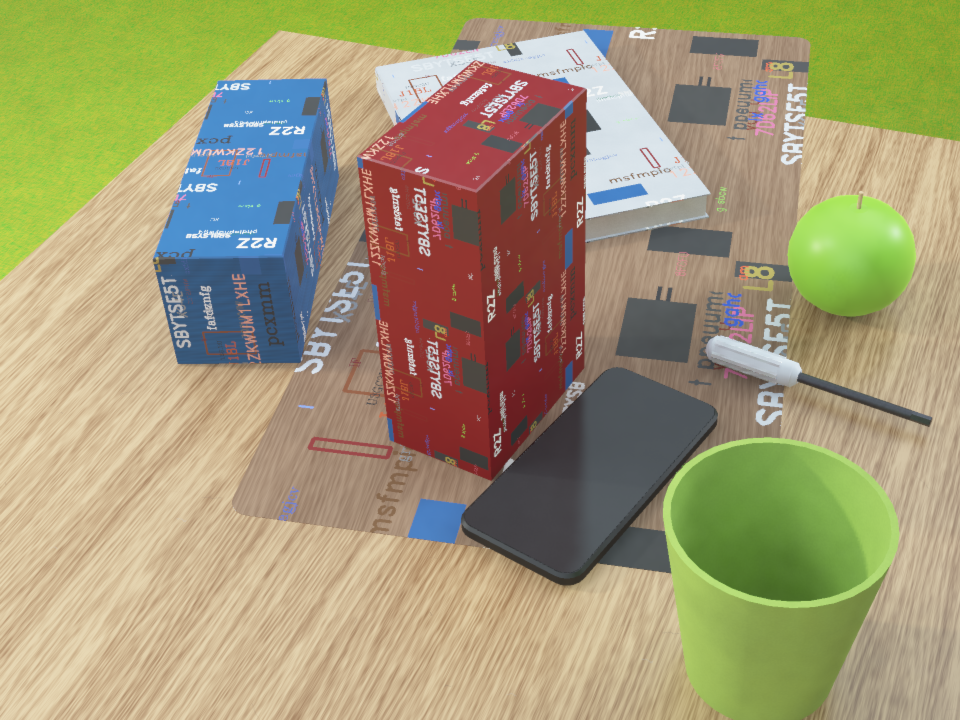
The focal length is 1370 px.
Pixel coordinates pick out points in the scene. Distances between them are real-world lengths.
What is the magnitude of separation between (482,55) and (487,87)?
1.201 feet

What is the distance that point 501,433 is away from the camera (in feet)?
2.247

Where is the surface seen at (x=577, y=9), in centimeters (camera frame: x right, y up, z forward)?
(18.1, 65.0, 254.6)

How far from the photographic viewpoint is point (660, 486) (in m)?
0.679

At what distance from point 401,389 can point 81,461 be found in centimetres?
17.6

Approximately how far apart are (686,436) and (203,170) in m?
0.317

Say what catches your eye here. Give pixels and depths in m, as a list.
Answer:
- box (478, 262): 0.606 m

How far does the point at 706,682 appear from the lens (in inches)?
22.59

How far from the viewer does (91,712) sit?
59.6cm

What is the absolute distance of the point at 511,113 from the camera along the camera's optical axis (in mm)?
630

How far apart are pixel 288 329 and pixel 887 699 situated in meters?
0.364

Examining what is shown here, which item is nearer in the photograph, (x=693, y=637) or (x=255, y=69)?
(x=693, y=637)

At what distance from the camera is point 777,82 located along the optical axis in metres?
0.991

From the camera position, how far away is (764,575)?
0.610 meters

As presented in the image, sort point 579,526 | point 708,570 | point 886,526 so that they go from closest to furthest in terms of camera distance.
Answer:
1. point 886,526
2. point 708,570
3. point 579,526

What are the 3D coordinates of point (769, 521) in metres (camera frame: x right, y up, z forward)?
(0.125, -0.070, 0.595)

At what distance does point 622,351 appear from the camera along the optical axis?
0.767 m

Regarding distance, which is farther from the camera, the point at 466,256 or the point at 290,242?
the point at 290,242
